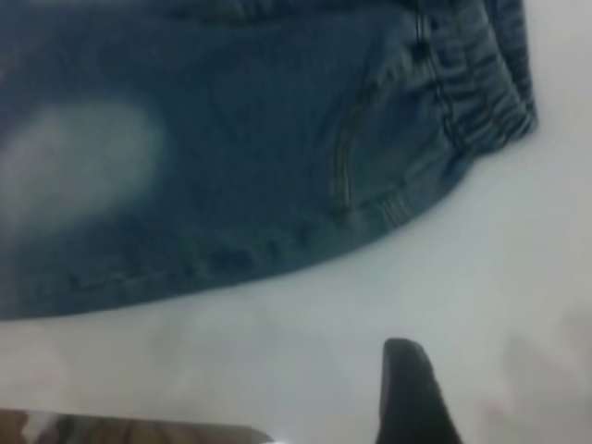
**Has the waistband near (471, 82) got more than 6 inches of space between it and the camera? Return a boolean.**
true

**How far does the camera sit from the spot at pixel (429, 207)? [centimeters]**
32.8

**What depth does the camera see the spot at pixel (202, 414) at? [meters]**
0.363

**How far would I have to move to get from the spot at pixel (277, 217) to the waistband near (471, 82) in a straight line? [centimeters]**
14.0

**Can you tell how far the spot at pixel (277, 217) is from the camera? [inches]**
14.1

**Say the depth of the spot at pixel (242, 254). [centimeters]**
36.2

